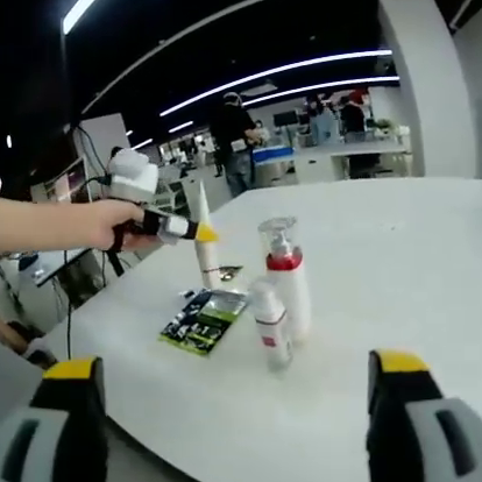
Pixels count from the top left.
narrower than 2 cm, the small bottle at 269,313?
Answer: No.
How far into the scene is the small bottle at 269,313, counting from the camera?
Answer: About 9.5 in.
